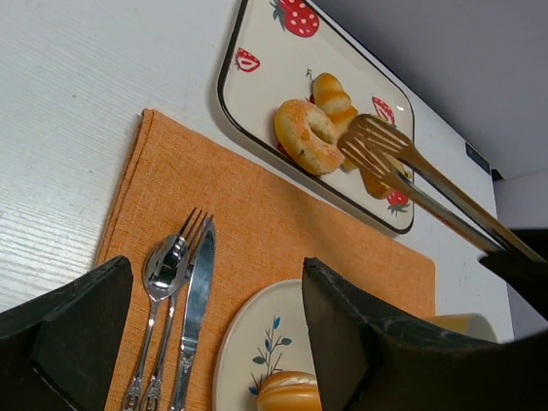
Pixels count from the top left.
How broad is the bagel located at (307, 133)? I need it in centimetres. 9.6
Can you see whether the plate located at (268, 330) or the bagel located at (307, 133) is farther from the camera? bagel
